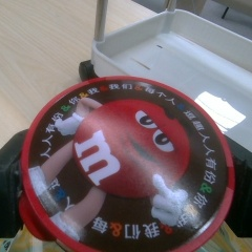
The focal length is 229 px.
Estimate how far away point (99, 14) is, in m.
0.264
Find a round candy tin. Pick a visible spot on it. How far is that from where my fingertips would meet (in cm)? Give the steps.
Where the fingertips would meet: at (114, 139), depth ~ 11.2 cm
Round candy tin: at (126, 162), depth ~ 7.3 cm
Forward = object depth - fingertip depth = 7.3 - 11.2 = -3.9 cm
Right of the fingertips ~ 0.1 cm
Down from the fingertips ~ 0.5 cm
Straight-line distance = sqrt(forward**2 + right**2 + down**2) = sqrt((-3.9)**2 + 0.1**2 + 0.5**2) = 3.9 cm
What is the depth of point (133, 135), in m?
0.078
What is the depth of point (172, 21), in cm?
37.1
